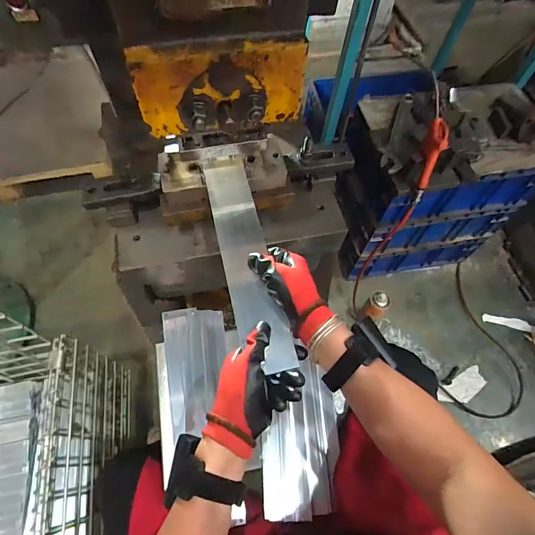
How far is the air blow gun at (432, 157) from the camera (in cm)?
80.3
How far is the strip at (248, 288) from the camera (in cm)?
50.1
